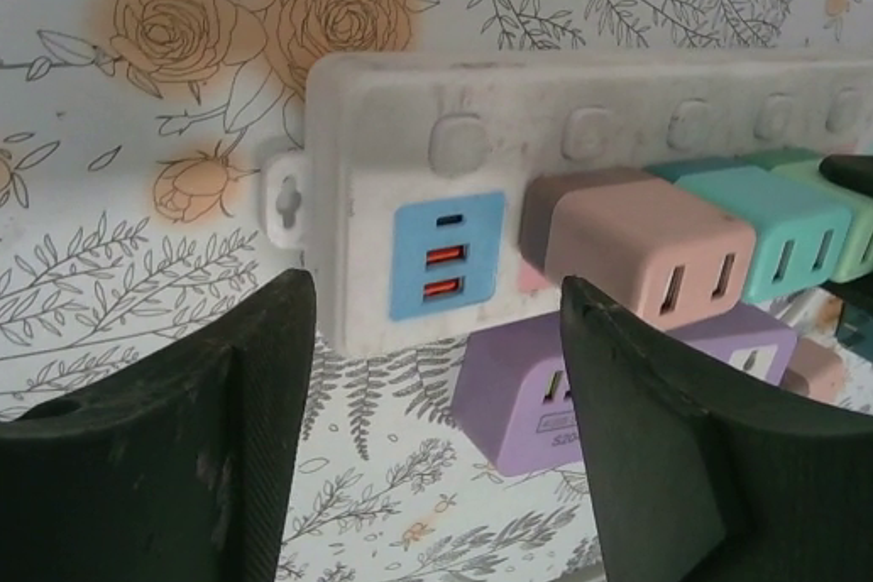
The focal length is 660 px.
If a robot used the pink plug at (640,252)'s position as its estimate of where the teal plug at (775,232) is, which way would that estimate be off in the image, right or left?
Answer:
left
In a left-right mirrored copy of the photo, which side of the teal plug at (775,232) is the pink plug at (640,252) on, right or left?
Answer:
right
